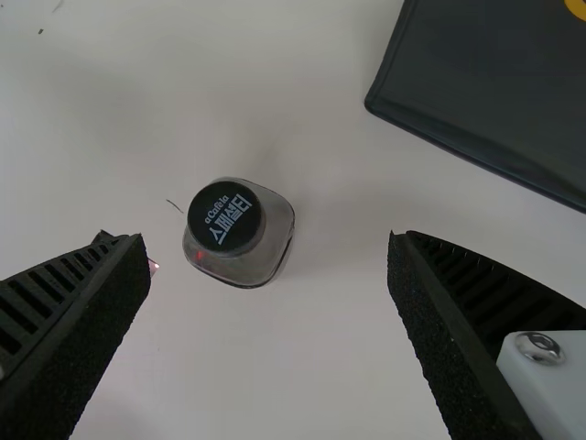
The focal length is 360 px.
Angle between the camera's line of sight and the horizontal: 79 deg
